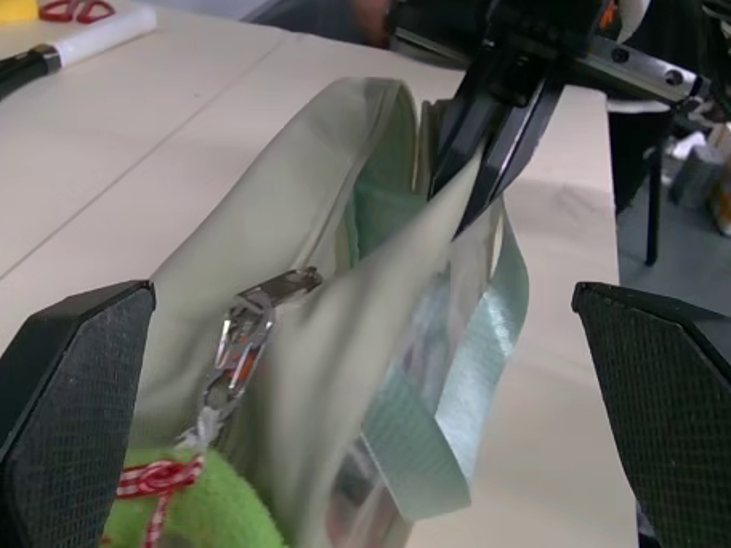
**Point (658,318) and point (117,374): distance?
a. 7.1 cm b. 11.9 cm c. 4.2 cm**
a. 7.1 cm

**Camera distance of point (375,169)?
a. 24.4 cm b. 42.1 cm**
a. 24.4 cm

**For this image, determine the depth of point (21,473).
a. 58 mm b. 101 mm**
a. 58 mm

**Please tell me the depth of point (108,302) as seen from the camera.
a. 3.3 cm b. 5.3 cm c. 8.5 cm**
c. 8.5 cm

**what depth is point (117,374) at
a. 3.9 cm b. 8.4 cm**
b. 8.4 cm

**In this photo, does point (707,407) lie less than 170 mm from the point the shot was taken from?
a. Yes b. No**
a. Yes

